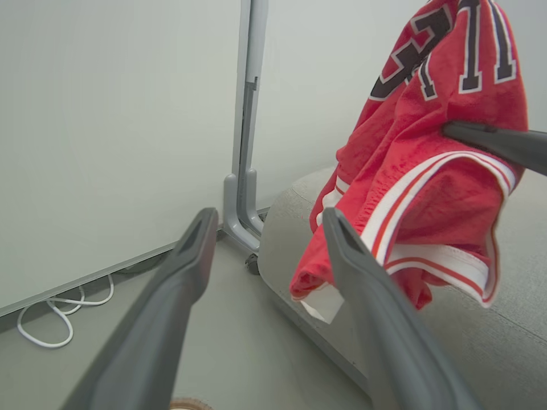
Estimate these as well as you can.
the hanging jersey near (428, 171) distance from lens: 0.155 m.
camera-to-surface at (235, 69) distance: 0.655 m.
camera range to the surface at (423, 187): 0.155 m.
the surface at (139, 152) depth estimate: 0.588 m.
